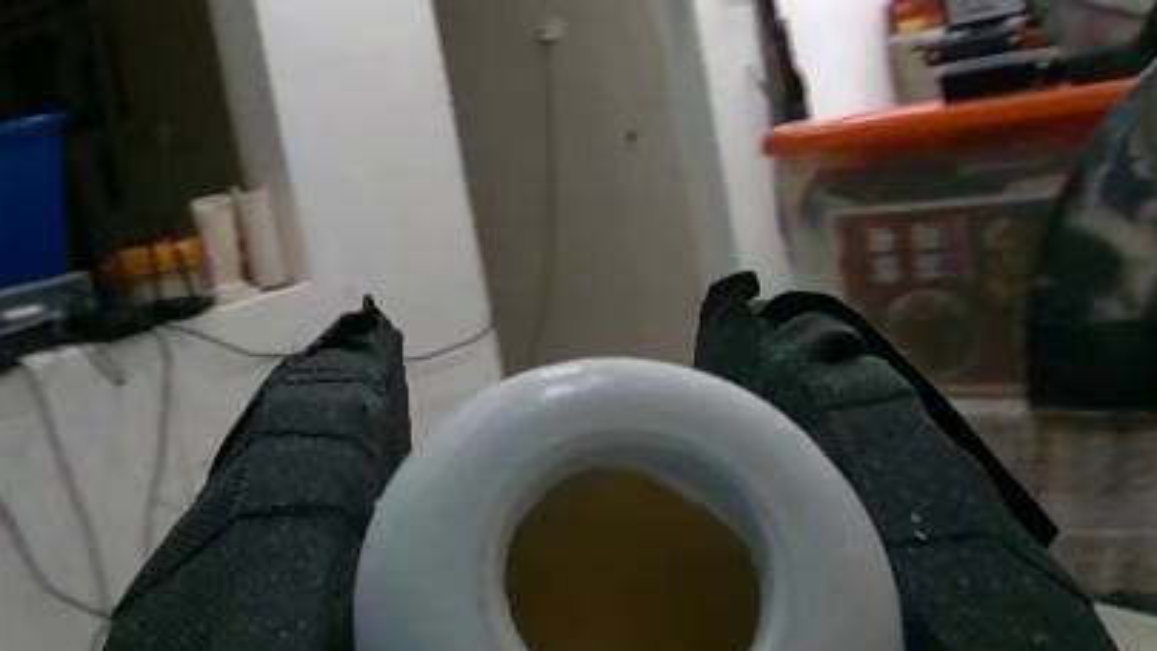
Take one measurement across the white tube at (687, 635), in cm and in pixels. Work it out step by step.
Actual span ≈ 2.9 cm
Endpoints: (355, 635), (901, 635)
Apparent span = 901 − 355 = 546 px
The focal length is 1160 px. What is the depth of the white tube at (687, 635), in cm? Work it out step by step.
Distance = focal length × actual span ÷ apparent span = 1160 × 2.9 ÷ 546 = 6.2 cm
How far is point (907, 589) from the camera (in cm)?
6.2
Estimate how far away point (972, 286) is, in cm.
97.0
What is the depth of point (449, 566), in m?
0.062
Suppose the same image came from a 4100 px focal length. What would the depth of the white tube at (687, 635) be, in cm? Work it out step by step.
Distance = focal length × actual span ÷ apparent span = 4100 × 2.9 ÷ 546 = 21.8 cm
